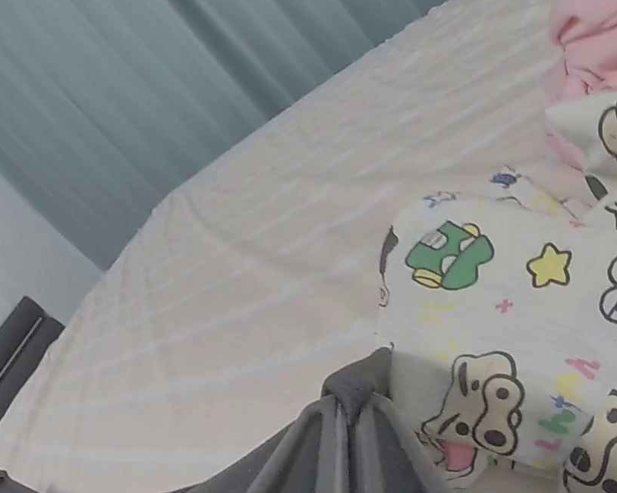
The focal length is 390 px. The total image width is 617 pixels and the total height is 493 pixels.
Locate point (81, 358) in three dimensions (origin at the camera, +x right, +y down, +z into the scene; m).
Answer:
(-0.442, 0.225, 0.709)

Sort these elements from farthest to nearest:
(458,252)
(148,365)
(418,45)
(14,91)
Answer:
(14,91)
(418,45)
(148,365)
(458,252)

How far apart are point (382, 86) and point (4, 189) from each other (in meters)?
2.497

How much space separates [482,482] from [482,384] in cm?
4.7

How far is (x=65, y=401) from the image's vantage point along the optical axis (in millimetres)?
597

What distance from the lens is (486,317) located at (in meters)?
0.158

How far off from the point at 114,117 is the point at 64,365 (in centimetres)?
125.8

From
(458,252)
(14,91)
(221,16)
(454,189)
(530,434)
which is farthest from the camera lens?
(14,91)

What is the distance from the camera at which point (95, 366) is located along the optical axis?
2.015ft

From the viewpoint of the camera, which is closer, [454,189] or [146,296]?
[454,189]

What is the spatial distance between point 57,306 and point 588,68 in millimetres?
2683

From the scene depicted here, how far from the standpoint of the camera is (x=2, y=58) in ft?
4.936

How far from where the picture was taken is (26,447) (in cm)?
57.7

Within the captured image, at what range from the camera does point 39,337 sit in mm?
1987

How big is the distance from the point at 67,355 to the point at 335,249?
0.758 m

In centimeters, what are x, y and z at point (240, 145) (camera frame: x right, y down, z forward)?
(-20.3, -29.7, 113.8)

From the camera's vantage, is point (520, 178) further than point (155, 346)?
No

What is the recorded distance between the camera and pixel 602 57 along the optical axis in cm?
15.3

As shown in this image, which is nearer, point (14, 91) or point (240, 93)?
point (240, 93)

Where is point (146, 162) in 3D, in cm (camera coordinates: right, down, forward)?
(-77.3, -38.3, 177.7)

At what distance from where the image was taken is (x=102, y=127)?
1.693 metres

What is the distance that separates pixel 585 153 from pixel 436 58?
0.475 m

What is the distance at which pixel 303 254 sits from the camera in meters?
0.397
